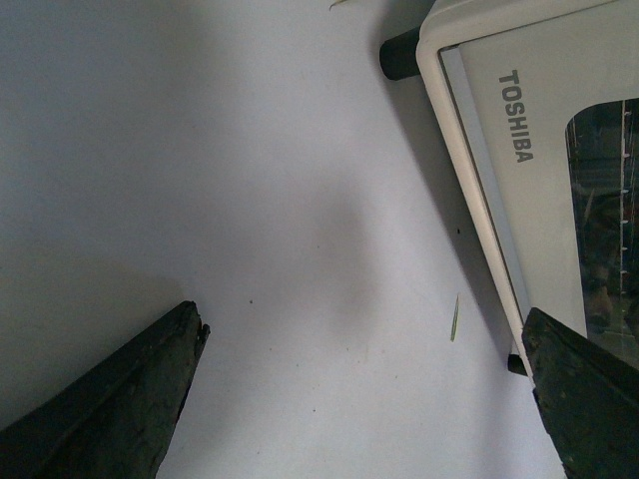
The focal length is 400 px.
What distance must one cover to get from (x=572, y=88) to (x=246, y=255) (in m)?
0.121

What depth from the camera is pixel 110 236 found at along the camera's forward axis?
8.6cm

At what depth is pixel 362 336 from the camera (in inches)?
6.73

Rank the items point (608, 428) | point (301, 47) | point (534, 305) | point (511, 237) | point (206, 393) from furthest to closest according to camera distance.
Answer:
point (534, 305)
point (511, 237)
point (301, 47)
point (206, 393)
point (608, 428)

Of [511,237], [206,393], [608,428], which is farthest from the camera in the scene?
[511,237]

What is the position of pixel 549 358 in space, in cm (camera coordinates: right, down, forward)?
(5.1, 2.5, 8.8)

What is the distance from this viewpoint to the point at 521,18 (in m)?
0.126

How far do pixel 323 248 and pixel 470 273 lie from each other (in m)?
0.170

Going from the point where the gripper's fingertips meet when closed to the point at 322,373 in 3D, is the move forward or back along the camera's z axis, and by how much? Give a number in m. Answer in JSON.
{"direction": "forward", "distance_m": 0.046}

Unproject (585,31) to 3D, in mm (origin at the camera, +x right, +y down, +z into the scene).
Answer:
(81, -65, 120)

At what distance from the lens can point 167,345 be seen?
80 mm

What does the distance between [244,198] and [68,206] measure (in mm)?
47

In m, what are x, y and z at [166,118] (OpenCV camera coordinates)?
(-0.037, -0.031, 0.096)

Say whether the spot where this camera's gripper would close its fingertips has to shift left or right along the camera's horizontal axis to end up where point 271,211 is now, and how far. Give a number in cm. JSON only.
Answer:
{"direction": "left", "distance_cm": 2.5}

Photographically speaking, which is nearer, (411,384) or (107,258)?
(107,258)

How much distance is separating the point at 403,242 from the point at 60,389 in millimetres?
157

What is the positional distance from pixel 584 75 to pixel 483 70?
0.103 feet

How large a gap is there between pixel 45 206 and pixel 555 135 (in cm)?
16.2

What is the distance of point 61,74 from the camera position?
0.078 metres

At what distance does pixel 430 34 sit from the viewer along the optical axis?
144 mm

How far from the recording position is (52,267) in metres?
0.077

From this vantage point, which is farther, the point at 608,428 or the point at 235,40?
the point at 235,40

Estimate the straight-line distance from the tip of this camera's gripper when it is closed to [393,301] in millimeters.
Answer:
95

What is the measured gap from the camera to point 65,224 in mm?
79

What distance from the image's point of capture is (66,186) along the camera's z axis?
7.9 centimetres

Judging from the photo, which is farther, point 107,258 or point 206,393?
point 206,393

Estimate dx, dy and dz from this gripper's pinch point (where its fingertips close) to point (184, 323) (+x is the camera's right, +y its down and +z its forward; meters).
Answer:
(-0.040, -0.001, -0.015)
